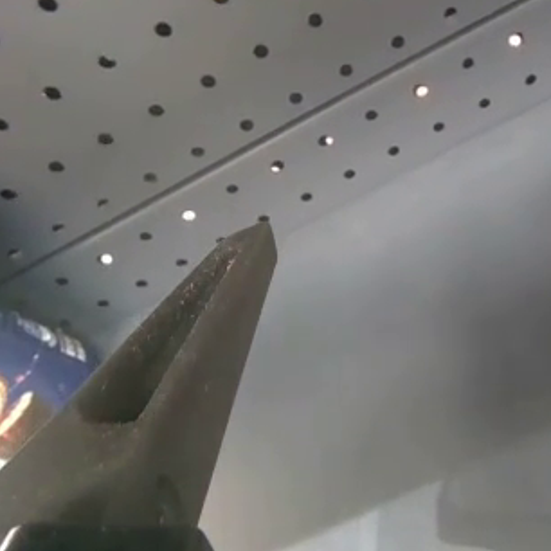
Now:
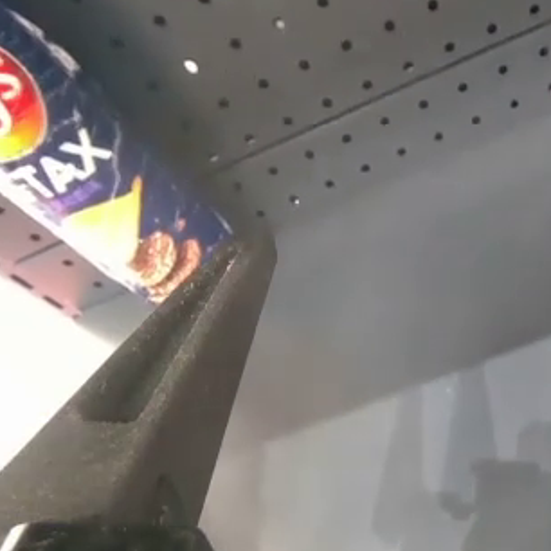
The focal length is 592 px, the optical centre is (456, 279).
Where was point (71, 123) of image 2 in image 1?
out of view
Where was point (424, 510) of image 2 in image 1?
out of view
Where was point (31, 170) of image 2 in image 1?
out of view
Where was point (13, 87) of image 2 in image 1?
out of view
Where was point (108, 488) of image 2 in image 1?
on the gripper
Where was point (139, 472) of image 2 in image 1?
on the gripper
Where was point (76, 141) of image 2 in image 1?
out of view
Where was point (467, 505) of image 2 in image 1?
out of view
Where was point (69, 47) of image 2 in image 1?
out of view
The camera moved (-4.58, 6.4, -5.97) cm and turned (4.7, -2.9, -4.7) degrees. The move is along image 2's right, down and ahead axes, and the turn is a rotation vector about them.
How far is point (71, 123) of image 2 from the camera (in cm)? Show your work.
In image 1: out of view, so can't triangulate
Depth ≈ 24.6 cm
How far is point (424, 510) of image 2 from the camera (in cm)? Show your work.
In image 1: out of view, so can't triangulate
Depth ≈ 23.7 cm
